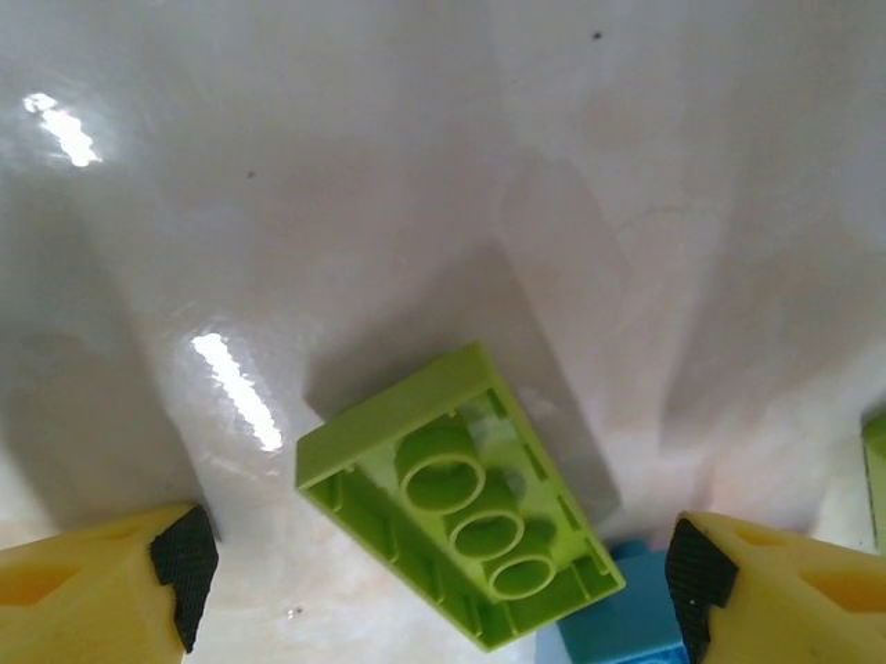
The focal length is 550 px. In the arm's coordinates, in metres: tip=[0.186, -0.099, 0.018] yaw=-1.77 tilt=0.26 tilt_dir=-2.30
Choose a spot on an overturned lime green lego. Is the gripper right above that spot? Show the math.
Overturned lime green lego: pixel (457, 515)
Going straight down, the gripper lands at: (438, 535)
Error right in the picture: about 0.003 m
Error up in the picture: about 0.007 m
Picture right, in the arm's axes = (cos(yaw), sin(yaw)) = (cos(-1.77), sin(-1.77)) = (-0.198, -0.980)
Picture up, in the arm's axes = (-sin(yaw), cos(yaw)) = (0.980, -0.198)
Move = error right * picture right + error up * picture up = 0.003 * (-0.198, -0.980) + 0.007 * (0.980, -0.198) = (0.006, -0.004) m
Goal = tip + move = (0.186, -0.099) + (0.006, -0.004) = (0.192, -0.103) m
Distance to move = sqrt(0.006^2 + (-0.004)^2) = 0.007 m
Lined up (within 0.02 m)? 0.007 < 0.02, so yes
